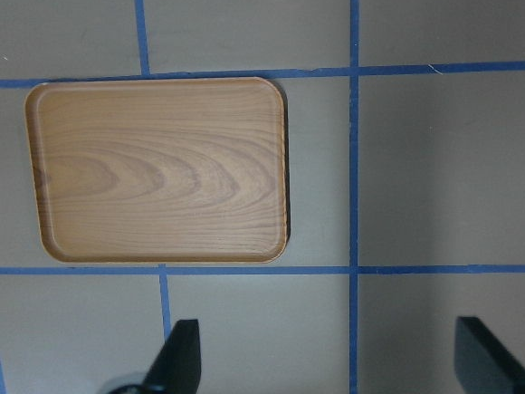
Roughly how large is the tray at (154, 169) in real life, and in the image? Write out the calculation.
Physical span ≈ 31.4 cm
Edge pixels: (33, 175), (286, 168)
Apparent span = √((286 − 33)² + (175 − 168)²) = 253 px
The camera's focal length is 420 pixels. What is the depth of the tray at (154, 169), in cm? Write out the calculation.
Distance = focal length × physical span ÷ apparent span = 420 × 31.4 ÷ 253 = 52.1 cm
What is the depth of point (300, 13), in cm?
47.1
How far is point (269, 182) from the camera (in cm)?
50.7
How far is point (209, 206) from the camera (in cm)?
51.6
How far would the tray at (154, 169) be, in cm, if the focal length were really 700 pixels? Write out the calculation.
Distance = focal length × physical span ÷ apparent span = 700 × 31.4 ÷ 253 = 86.9 cm
